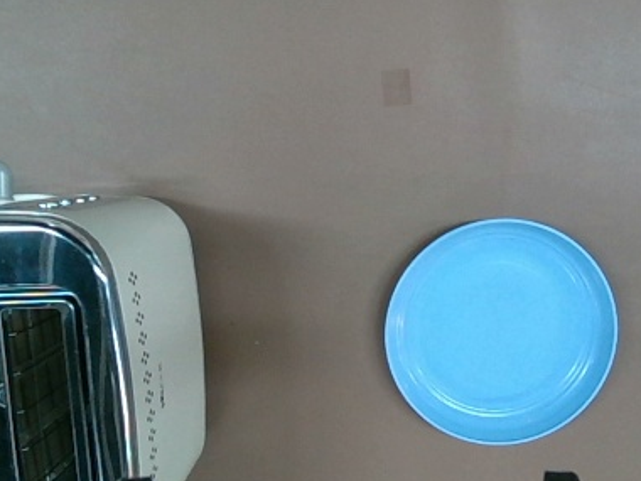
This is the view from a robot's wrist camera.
Does the toaster at (37, 387) lie farther from the camera than point (118, 91)? Answer yes or no.

No.

distance camera point (452, 194)
Answer in a sentence.

I'd estimate 55.0 cm.

whats closer to the camera point (171, 201) or point (4, 183)
Answer in a sentence.

Point (4, 183) sits closer.

